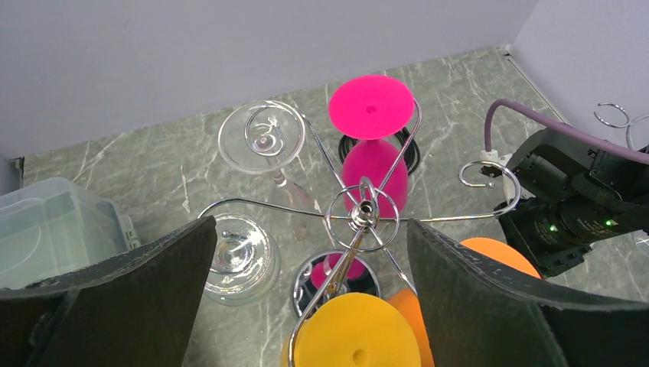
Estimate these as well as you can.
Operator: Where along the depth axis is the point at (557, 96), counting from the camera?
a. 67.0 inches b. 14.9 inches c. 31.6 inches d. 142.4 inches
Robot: c. 31.6 inches
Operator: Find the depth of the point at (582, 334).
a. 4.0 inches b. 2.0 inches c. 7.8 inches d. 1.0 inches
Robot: b. 2.0 inches
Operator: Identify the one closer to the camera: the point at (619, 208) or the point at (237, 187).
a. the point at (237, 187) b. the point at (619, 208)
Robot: b. the point at (619, 208)
